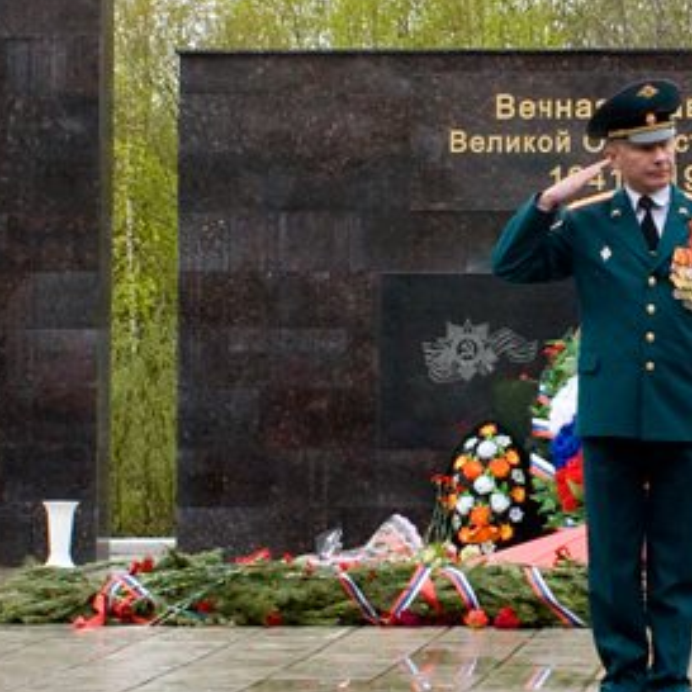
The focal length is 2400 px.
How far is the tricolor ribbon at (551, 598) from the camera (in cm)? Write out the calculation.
Edges: (526, 565), (578, 627)
Actual span ≈ 32.7 cm
Span in the image = √((578 − 526)² + (627 − 565)²) = 81 px
Depth = focal length × actual span / span in the image = 2400 × 32.7 / 81 = 968.9 cm
